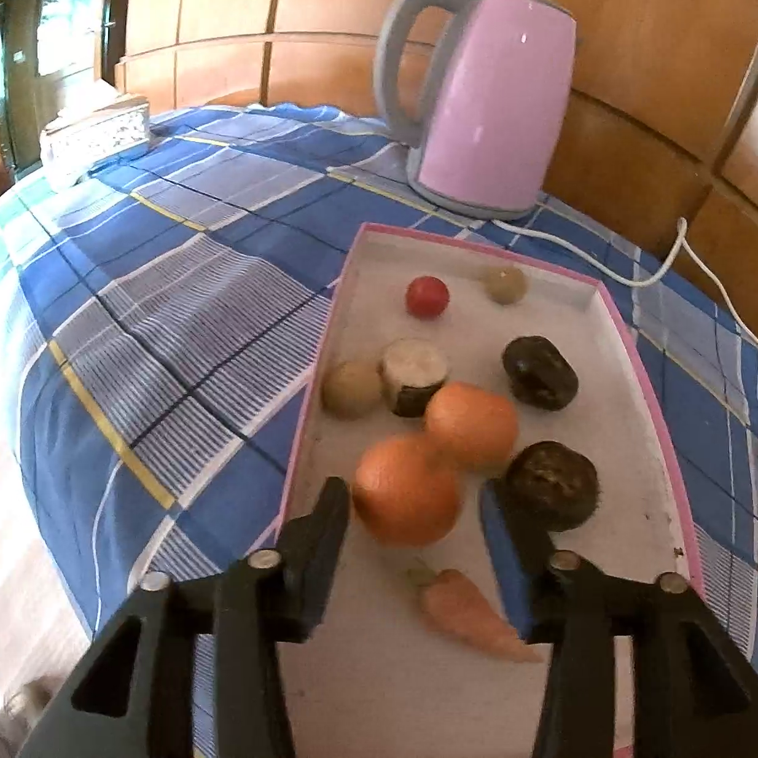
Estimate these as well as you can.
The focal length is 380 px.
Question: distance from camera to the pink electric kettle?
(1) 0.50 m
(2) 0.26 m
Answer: (2)

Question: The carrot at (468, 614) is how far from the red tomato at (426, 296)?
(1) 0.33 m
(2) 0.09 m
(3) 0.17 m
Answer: (3)

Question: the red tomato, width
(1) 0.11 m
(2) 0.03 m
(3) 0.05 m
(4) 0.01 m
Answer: (2)

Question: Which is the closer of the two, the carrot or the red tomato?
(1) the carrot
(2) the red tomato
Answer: (1)

